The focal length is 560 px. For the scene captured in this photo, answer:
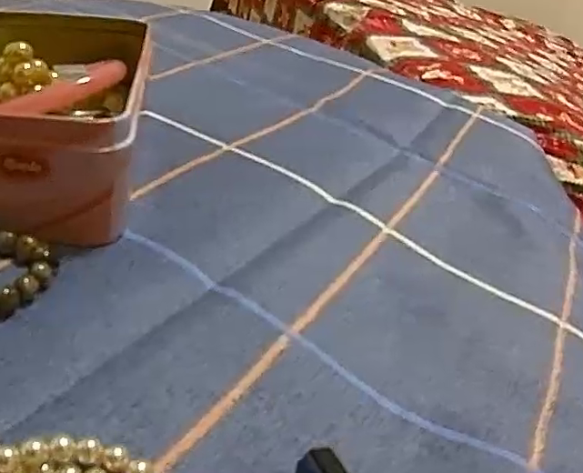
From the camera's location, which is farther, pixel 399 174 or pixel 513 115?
pixel 513 115

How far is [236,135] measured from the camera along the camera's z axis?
29.3 centimetres

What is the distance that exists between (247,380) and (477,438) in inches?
2.92

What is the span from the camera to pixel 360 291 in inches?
8.14

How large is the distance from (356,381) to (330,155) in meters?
0.16

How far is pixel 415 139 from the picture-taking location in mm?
343

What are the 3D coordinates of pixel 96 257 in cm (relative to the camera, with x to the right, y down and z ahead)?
(-6.6, 0.7, 18.3)

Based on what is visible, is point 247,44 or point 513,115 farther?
point 513,115

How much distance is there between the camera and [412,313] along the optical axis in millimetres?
203

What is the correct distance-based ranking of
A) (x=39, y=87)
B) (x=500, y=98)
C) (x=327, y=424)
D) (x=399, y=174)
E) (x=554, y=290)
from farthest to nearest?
(x=500, y=98), (x=399, y=174), (x=554, y=290), (x=39, y=87), (x=327, y=424)

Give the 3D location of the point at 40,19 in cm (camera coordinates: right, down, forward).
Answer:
(-12.9, -12.5, 27.1)

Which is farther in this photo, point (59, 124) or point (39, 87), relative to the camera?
point (39, 87)

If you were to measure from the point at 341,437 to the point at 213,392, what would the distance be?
1.51 inches

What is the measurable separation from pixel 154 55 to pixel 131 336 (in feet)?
0.89

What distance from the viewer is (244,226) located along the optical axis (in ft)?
0.73

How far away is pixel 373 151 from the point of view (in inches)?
12.49

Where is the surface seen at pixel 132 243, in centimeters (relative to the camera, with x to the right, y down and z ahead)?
(-5.7, 0.2, 19.4)

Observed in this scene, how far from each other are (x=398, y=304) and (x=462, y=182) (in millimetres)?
131

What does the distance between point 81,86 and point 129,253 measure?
0.08 meters

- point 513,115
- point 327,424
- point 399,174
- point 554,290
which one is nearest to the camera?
point 327,424

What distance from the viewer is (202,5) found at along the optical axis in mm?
2195

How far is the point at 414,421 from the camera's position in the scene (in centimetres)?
15.8

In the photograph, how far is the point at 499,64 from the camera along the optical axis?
67.6 centimetres
